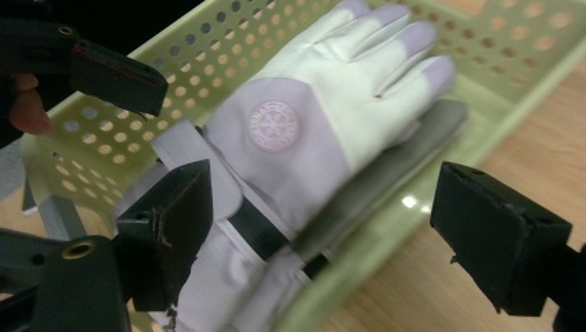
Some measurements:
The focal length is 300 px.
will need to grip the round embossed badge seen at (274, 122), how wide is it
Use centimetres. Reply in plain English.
Measured across, the round embossed badge seen at (274, 122) comes to 2.8 cm.
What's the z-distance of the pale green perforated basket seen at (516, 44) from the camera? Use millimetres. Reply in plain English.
The pale green perforated basket seen at (516, 44) is at a depth of 194 mm.
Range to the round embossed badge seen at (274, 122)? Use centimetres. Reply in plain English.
The range from the camera to the round embossed badge seen at (274, 122) is 17.1 cm.
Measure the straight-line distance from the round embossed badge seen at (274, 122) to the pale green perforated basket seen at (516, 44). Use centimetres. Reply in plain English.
The Euclidean distance from the round embossed badge seen at (274, 122) to the pale green perforated basket seen at (516, 44) measures 16.6 cm.
